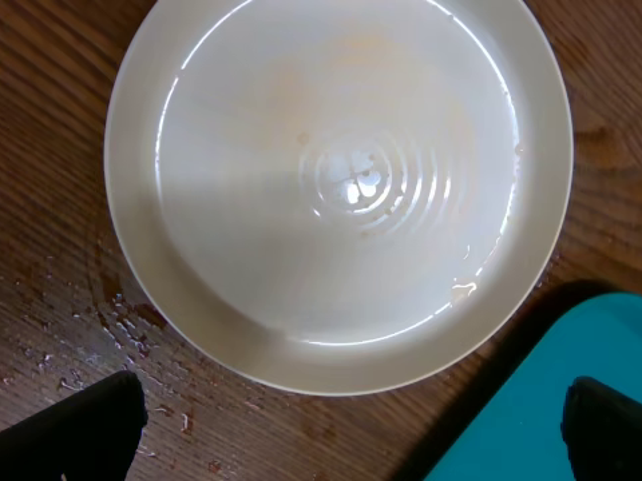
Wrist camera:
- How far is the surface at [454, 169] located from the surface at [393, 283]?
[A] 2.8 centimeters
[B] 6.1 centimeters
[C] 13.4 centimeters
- B
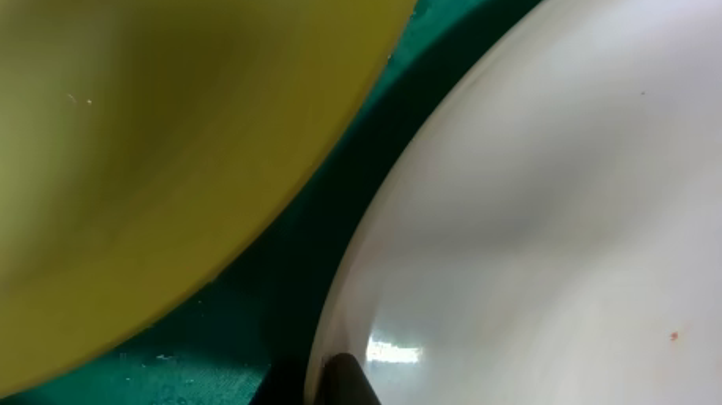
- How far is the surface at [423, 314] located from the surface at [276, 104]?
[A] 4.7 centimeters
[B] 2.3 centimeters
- A
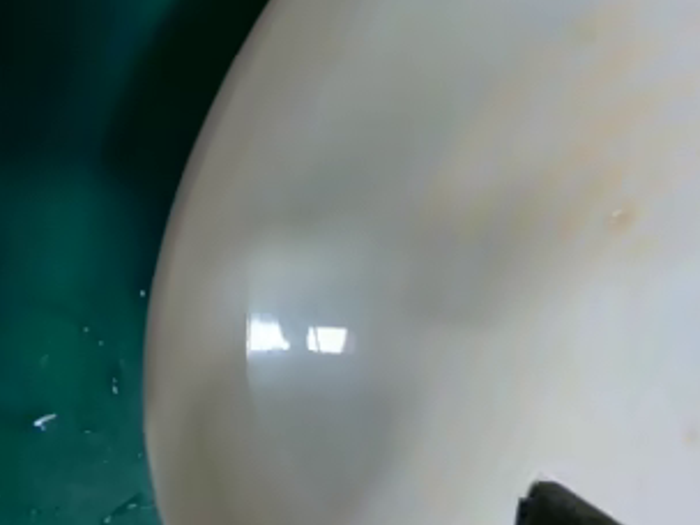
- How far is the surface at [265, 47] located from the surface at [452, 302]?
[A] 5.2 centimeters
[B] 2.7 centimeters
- A
